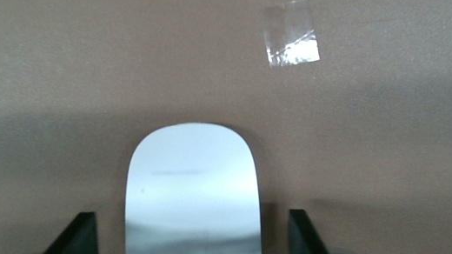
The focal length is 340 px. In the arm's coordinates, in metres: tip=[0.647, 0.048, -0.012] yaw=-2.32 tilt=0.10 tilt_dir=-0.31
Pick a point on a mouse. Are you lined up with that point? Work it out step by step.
Mouse: at (193, 213)
Spot straight below the gripper: (193, 218)
Offset right in the image ≈ 0.002 m
Offset up in the image ≈ 0.008 m
Image right, in the arm's axes = (cos(yaw), sin(yaw)) = (cos(-2.32), sin(-2.32)) = (-0.681, -0.732)
Image up, in the arm's axes = (-sin(yaw), cos(yaw)) = (0.732, -0.681)
Move = offset right × image right + offset up × image up = 0.002 × (-0.681, -0.732) + 0.008 × (0.732, -0.681) = (0.004, -0.007) m
New position = tip + move = (0.647, 0.048) + (0.004, -0.007) = (0.651, 0.041) m
Length of the move = √(0.004² + (-0.007)²) = 0.008 m
Lined up (within 0.02 m)? 0.008 < 0.02, so yes
